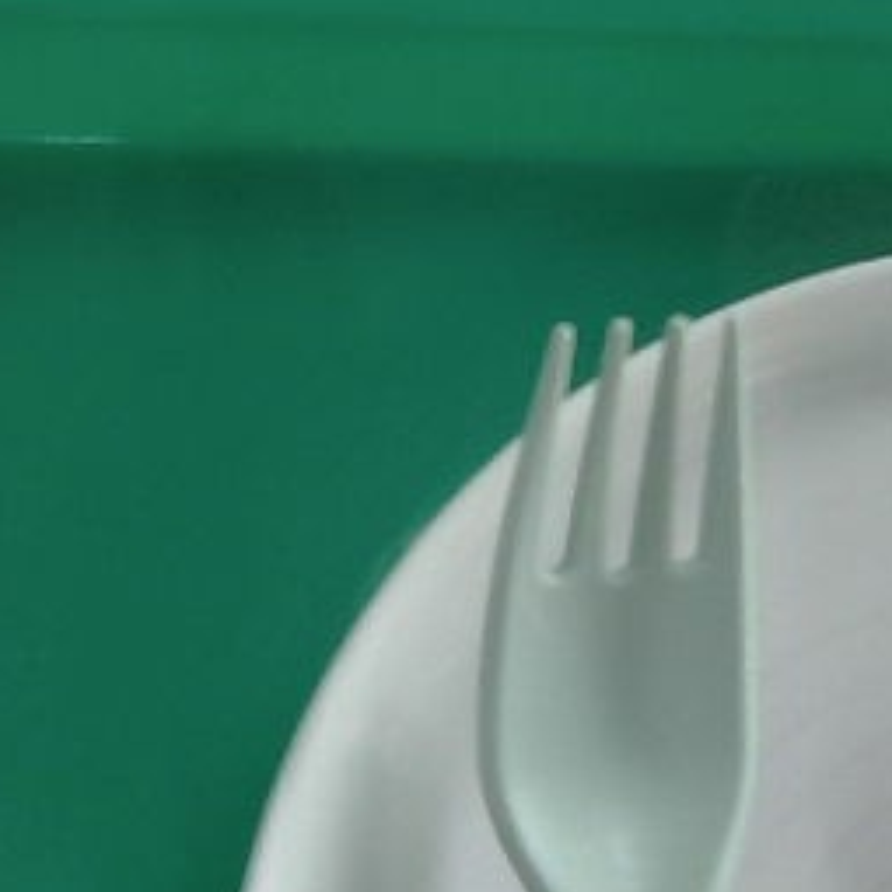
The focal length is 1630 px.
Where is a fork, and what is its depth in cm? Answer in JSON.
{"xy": [617, 753], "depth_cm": 14.7}
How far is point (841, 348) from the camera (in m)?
0.182
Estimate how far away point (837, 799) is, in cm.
19.2
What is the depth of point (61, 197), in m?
0.197
